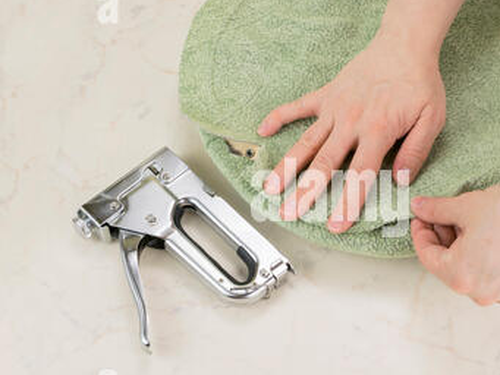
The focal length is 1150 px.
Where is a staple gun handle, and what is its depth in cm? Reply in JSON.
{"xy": [134, 279], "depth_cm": 82.9}
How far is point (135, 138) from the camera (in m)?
0.921
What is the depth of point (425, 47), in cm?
86.5
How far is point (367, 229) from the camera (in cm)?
83.3
